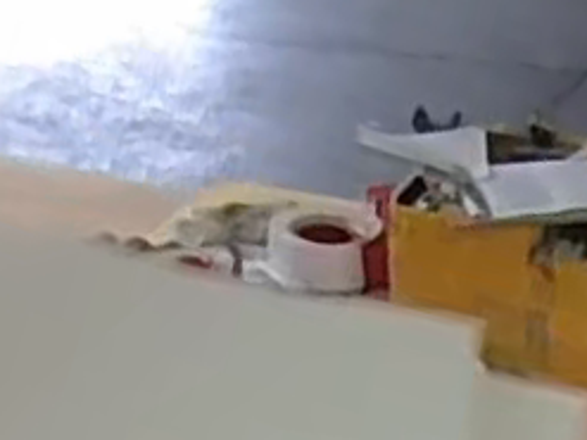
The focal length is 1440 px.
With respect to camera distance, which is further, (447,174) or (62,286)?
(447,174)

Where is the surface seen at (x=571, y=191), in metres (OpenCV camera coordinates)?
(0.256, -0.026, 1.369)

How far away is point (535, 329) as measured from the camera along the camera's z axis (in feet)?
4.42

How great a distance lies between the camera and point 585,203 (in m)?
1.34

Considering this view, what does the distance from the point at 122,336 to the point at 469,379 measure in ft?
0.51

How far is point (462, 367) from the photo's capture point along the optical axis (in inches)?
25.55

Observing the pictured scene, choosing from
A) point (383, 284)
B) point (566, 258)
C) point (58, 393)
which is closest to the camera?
point (58, 393)

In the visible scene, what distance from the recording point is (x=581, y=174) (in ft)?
4.56

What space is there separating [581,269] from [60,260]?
74.8 centimetres

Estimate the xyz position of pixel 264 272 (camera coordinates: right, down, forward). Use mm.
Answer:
(-30, 55, 1506)

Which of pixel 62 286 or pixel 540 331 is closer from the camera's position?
pixel 62 286

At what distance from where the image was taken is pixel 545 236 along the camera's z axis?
1332mm

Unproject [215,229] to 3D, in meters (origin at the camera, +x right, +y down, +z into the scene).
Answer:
(-0.087, 0.011, 1.590)

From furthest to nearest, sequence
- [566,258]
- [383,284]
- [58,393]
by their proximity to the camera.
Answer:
[383,284]
[566,258]
[58,393]

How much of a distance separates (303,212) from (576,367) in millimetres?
391

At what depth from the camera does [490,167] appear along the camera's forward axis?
1441 millimetres

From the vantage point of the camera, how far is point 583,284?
4.356 feet

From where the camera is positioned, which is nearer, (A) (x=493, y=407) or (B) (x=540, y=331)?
(A) (x=493, y=407)

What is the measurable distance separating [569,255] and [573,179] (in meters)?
0.09

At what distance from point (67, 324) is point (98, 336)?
0.01 m

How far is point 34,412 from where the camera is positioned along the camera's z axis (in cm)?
60.8

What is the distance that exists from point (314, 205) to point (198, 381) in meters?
1.01

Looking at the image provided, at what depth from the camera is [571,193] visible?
1.36 meters
